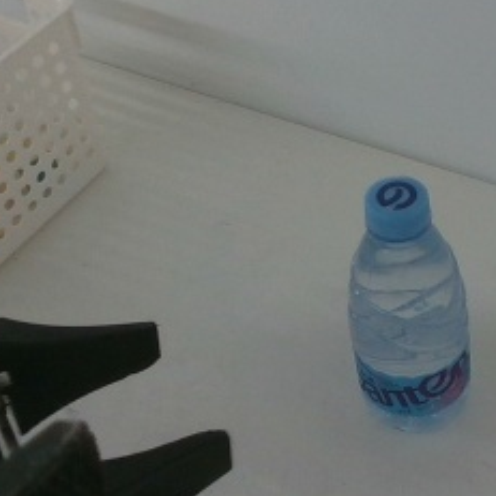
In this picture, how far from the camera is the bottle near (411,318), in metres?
0.488 m

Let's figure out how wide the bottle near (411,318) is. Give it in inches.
2.3 in

